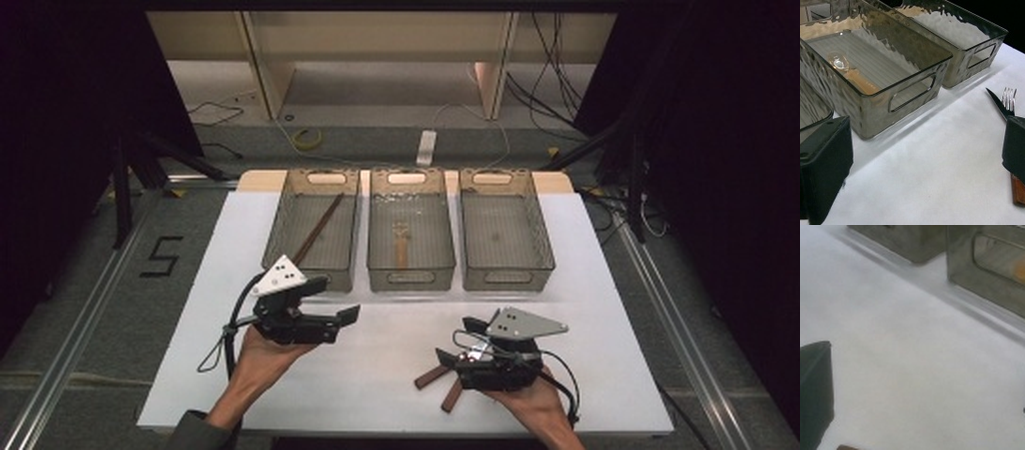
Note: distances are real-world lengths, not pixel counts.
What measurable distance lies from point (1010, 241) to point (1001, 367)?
0.088m

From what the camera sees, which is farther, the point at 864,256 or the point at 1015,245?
the point at 864,256

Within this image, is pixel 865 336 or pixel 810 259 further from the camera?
pixel 810 259

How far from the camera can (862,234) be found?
379 millimetres

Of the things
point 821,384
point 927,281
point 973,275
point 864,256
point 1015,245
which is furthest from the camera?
point 864,256

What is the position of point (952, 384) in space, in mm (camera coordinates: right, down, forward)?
(27, 33, 215)

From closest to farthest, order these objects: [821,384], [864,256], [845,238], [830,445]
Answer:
[821,384] → [830,445] → [864,256] → [845,238]

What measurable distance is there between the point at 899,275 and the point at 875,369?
0.122m

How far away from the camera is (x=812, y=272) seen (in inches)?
13.16

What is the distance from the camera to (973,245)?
24.4 cm

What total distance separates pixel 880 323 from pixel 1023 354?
118mm

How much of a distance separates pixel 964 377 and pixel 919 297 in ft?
0.320

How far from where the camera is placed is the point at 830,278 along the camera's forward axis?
12.74 inches

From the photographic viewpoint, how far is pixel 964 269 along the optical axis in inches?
10.57

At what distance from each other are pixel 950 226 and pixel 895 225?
0.079 m

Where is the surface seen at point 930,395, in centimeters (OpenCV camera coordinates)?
(1.2, 4.0, 21.0)

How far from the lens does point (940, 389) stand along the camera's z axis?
213 mm

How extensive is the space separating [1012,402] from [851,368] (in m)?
0.118

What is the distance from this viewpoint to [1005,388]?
0.209m

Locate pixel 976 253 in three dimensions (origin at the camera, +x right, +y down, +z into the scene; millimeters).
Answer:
(51, -67, 249)

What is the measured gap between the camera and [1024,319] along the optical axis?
0.249 metres

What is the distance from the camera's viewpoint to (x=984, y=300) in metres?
0.274

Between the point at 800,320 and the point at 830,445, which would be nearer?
the point at 830,445
